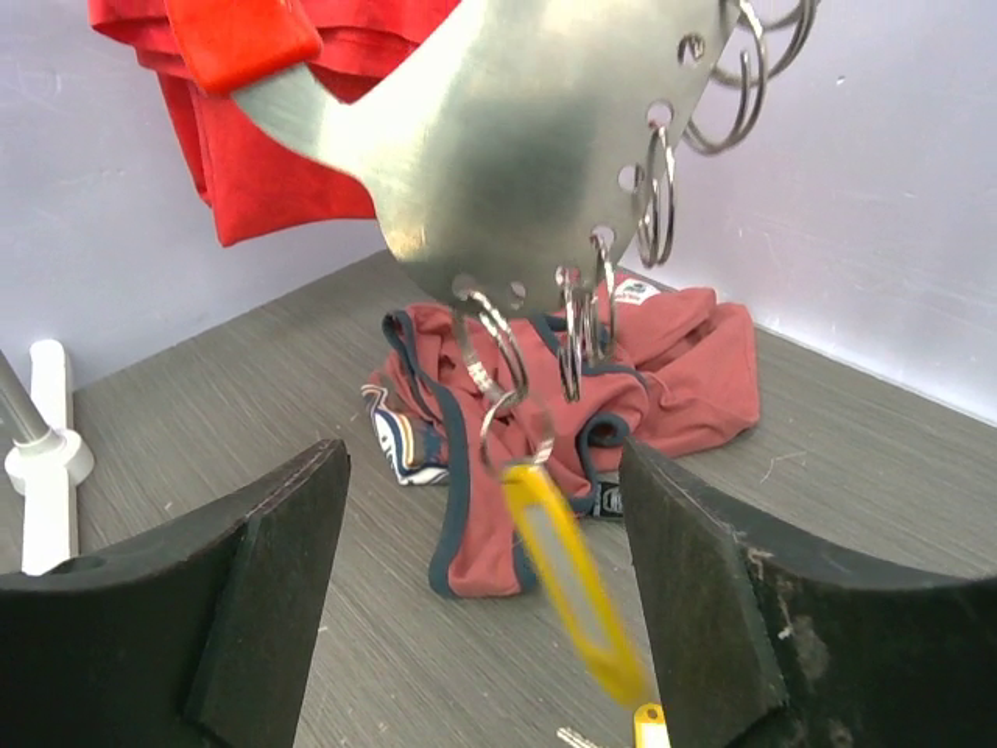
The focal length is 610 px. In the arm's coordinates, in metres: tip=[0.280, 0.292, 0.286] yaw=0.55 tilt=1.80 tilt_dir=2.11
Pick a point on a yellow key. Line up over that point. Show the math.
Yellow key: at (648, 717)
Going straight down, the gripper lands at: (481, 454)
Error right in the picture ≈ 0.081 m
Error up in the picture ≈ 0.052 m (measured in the arm's xy plane; from this camera angle, the point appears below the landing spot)
Picture right, in the arm's axes = (cos(yaw), sin(yaw)) = (cos(0.55), sin(0.55)) = (0.853, 0.523)
Picture up, in the arm's axes = (-sin(yaw), cos(yaw)) = (-0.523, 0.853)
Move = error right × picture right + error up × picture up = 0.081 × (0.853, 0.523) + 0.052 × (-0.523, 0.853) = (0.042, 0.087) m
New position = tip + move = (0.280, 0.292) + (0.042, 0.087) = (0.322, 0.379) m
Length of the move = √(0.042² + 0.087²) = 0.097 m
Lined up already (within 0.02 m)? 0.097 ≥ 0.02, so no
